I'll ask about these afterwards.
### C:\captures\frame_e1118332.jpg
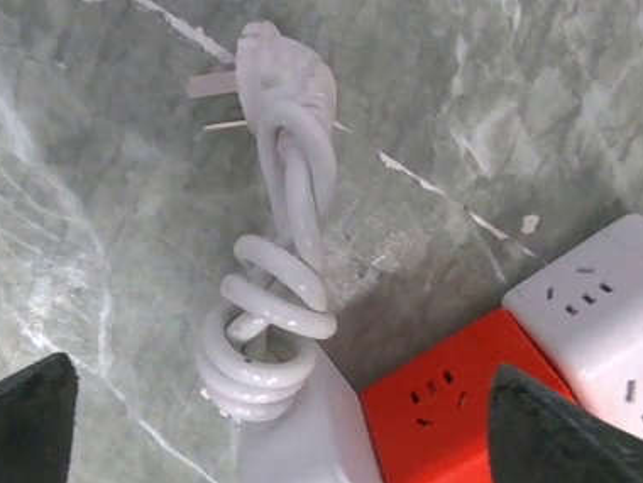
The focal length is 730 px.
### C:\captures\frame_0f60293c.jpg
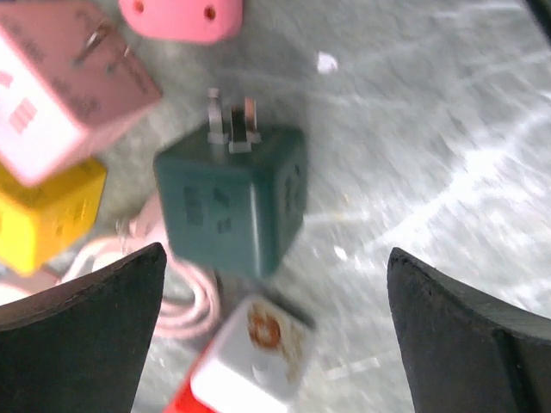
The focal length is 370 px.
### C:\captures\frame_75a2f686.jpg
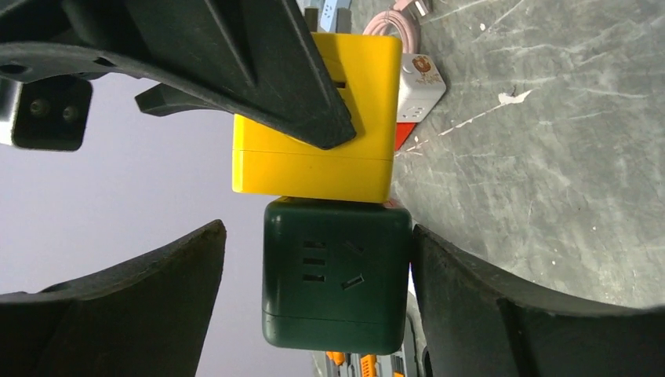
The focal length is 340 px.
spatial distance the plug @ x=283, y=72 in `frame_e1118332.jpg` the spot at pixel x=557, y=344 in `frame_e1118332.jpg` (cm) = 11.2
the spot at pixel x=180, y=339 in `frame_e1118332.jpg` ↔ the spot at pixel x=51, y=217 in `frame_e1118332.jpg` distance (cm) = 5.7
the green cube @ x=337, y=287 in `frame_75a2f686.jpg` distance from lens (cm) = 12.5
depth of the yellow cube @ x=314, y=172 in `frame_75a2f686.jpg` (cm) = 12.1
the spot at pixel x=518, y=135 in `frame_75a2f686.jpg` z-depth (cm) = 30.9
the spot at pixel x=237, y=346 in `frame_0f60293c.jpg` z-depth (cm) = 22.0
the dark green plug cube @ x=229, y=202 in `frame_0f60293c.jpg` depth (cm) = 15.4
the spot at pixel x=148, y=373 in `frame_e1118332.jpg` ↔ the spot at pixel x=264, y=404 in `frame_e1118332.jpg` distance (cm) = 6.5
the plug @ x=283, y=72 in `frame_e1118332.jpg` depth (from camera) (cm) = 19.6
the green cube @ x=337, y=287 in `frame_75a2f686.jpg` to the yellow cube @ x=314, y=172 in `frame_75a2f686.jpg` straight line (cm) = 4.3
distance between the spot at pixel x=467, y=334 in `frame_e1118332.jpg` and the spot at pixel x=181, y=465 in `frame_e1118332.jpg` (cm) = 11.2
